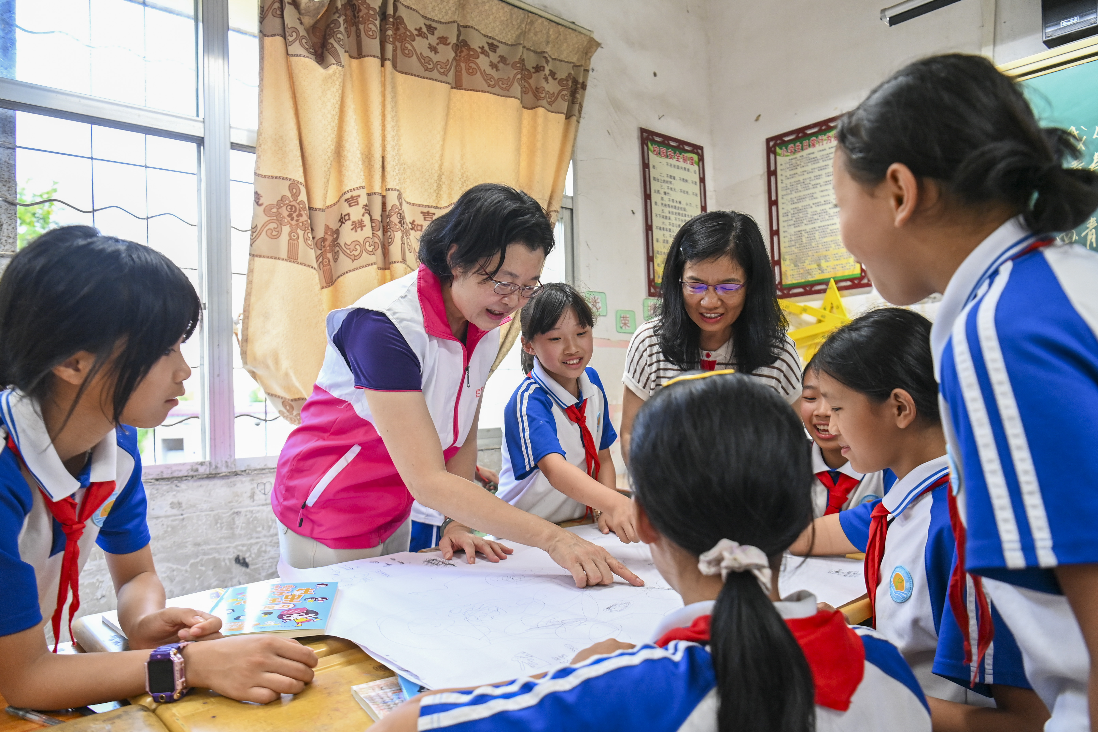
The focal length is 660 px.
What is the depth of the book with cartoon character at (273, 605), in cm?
99.7
